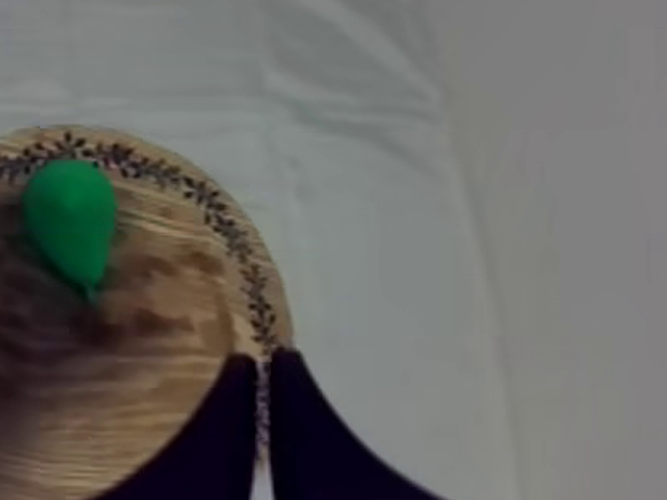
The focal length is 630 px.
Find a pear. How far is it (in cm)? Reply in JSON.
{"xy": [71, 218], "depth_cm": 36.5}
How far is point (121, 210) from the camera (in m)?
0.43
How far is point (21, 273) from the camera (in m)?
0.39
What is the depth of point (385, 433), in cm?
50.2
